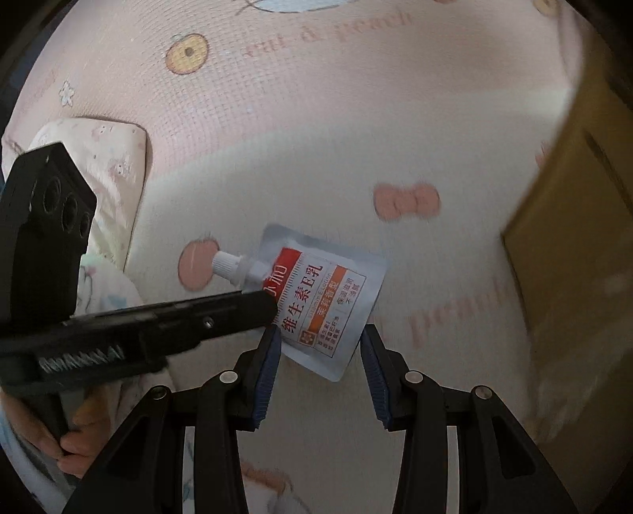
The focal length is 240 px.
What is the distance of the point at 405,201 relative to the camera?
165 millimetres

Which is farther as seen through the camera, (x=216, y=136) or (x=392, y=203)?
(x=216, y=136)

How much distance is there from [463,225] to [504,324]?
7.6cm

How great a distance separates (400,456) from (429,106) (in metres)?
0.307

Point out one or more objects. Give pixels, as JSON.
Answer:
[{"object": "yellow box", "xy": [574, 245]}]

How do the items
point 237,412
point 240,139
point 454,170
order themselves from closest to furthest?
point 237,412
point 454,170
point 240,139

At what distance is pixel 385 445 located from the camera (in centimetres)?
11.2

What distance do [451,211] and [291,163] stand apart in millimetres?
137

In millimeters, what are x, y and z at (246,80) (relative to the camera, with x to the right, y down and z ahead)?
(-82, -211, 215)

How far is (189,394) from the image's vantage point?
69 millimetres

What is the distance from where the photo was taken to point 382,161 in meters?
0.181

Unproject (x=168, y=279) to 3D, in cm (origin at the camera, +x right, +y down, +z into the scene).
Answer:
(-12.8, 1.4, 18.2)

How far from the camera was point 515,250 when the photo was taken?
0.408ft

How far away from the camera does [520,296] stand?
0.124 m

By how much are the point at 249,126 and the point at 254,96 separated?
0.044 metres

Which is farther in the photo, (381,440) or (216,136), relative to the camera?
(216,136)

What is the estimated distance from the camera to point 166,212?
0.693 ft

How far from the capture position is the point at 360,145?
192mm
